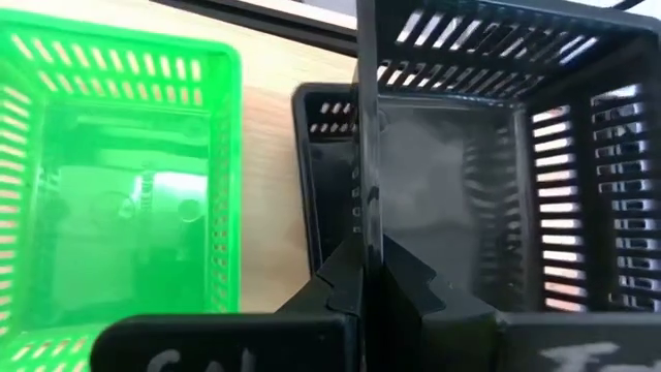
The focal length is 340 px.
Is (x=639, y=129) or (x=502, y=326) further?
(x=639, y=129)

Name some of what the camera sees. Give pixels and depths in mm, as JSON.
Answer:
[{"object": "black basket", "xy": [496, 196], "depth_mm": 189}, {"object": "green basket", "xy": [114, 177], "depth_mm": 185}]

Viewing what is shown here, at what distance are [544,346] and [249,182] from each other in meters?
0.19

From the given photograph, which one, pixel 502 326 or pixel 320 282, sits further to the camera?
pixel 320 282

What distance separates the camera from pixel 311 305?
0.06 m

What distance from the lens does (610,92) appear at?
0.535 ft

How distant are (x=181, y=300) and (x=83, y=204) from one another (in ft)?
0.24

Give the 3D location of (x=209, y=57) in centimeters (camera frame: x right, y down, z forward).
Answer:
(-6.1, -6.5, 16.2)

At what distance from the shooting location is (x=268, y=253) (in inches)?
8.16

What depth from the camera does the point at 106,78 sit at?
0.561 feet

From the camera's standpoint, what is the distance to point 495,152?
0.629 ft

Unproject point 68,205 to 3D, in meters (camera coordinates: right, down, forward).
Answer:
(-0.141, 0.008, 0.177)

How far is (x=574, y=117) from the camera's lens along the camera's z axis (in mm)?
177

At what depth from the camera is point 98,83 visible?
0.17 meters

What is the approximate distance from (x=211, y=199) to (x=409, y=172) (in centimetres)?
11.6

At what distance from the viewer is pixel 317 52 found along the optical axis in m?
0.24

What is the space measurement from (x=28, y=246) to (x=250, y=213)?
0.367 feet

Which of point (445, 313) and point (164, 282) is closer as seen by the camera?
point (445, 313)
